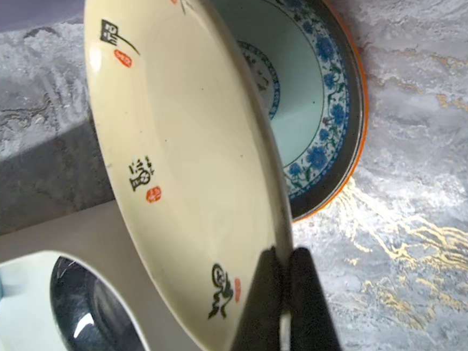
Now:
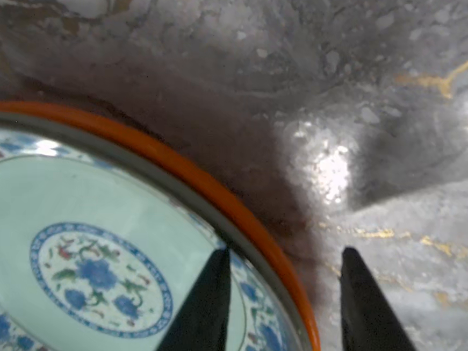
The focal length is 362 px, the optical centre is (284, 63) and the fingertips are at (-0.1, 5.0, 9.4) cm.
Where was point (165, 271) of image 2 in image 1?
[280, 72]
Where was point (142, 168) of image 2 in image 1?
out of view
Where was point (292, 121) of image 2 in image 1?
out of view
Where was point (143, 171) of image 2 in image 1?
out of view
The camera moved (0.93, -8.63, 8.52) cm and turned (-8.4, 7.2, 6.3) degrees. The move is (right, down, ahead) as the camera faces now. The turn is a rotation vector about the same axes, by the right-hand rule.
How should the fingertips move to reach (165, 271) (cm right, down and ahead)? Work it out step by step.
Same point in image 1: (280, 72)
Lens distortion: small
With the camera's turn undone = (280, 72) rotated by (8.4, -7.2, -6.3) degrees = (232, 22)
Parallax in y = 22 - 271 = -249 px
Pixels from centre = 22 - 63 = -41 px
Depth = (focal length · move down - pixels from centre · move ahead) / parallax = (362 · (-8.63) - (-41) · 8.52) / (-249) = (-3124.06 - (-349.32)) / (-249) = -2774.74 / (-249) = 11.1 cm
Right of the camera ≈ -3.7 cm
Down from the camera ≈ 6.0 cm
From the fingertips = (right, down, depth) - fingertips = (-3.7, 6.0, 11.1) - (-0.1, 5.0, 9.4) = (-3.6, 1.0, 1.7) cm
Between the fingers? maybe
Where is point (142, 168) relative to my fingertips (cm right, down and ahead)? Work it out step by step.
Same point in image 1: out of view, so can't triangulate
Depth by eye ≈ 8.5 cm
Right of the camera ≈ -3.3 cm
Down from the camera ≈ 2.3 cm
From the fingertips = (right, down, depth) - fingertips = (-3.3, 2.3, 8.5) - (-0.1, 5.0, 9.4) = (-3.2, -2.7, -0.9) cm
Between the fingers? no
